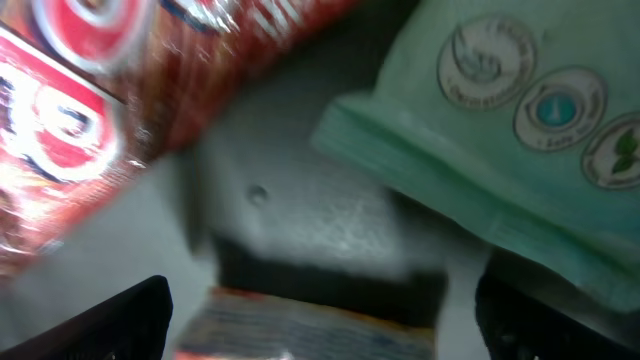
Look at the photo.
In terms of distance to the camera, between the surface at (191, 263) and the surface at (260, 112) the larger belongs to the surface at (191, 263).
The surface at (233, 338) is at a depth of 9.3 cm.
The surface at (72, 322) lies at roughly 6.6 cm from the camera.
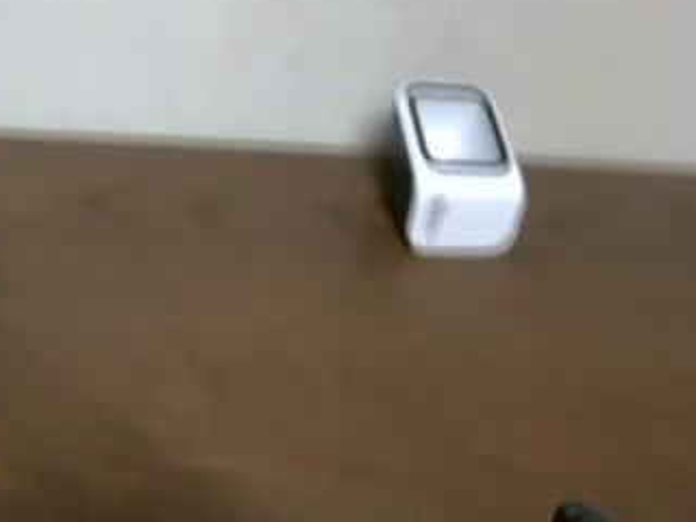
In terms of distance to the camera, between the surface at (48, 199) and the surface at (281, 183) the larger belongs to the surface at (281, 183).
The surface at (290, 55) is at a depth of 60.1 cm.
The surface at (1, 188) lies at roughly 51.6 cm from the camera.
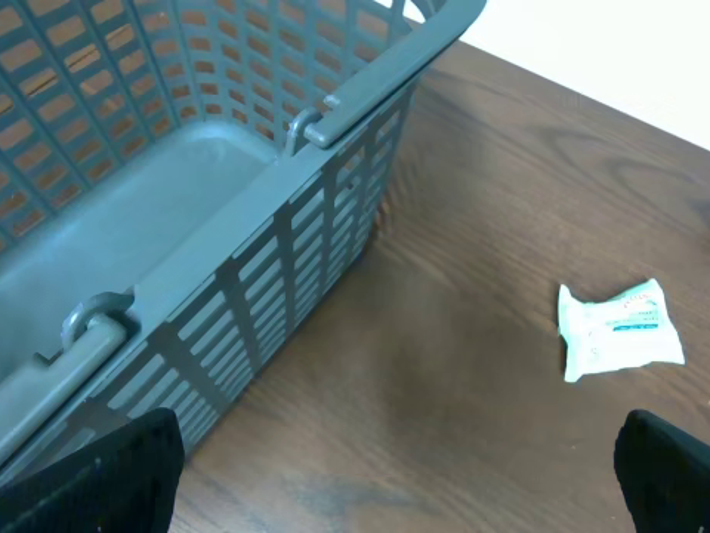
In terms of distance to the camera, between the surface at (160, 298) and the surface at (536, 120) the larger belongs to the surface at (536, 120).
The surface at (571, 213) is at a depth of 51.0 cm.
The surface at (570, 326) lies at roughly 41.2 cm from the camera.
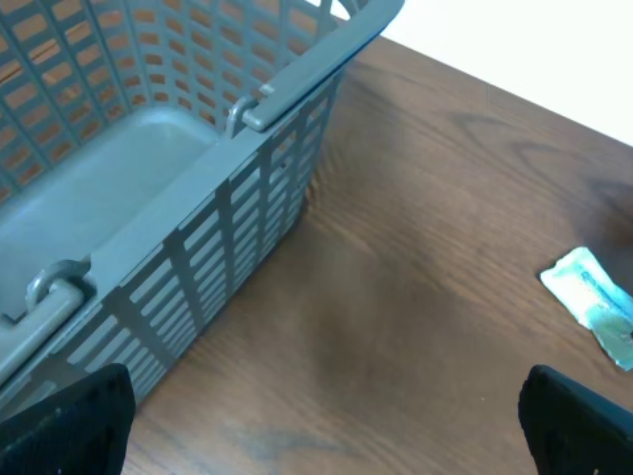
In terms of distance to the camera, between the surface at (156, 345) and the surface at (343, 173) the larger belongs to the surface at (343, 173).
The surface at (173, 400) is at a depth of 38.5 cm.
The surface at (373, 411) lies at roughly 39.3 cm from the camera.
